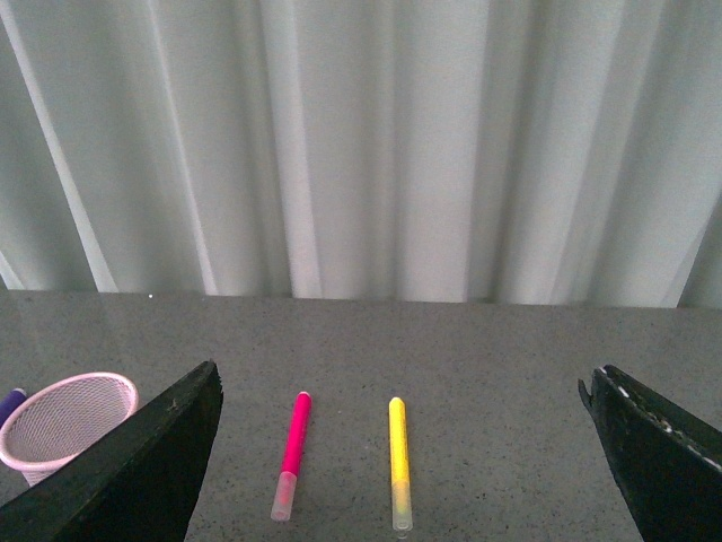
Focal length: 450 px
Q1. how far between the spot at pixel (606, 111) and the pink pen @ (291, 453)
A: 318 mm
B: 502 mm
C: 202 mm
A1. B

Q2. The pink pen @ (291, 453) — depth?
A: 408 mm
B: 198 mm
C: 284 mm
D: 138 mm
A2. A

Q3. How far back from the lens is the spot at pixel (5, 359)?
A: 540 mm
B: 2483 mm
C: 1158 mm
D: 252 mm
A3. A

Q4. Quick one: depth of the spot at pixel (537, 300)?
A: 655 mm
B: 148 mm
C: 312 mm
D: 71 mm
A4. A

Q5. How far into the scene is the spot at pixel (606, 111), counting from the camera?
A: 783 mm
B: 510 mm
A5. B

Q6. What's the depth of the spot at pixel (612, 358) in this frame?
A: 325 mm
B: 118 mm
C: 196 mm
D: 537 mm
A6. D

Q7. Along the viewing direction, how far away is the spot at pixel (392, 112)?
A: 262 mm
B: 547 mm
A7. B

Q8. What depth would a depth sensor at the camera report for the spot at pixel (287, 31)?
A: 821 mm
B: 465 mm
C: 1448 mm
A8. B

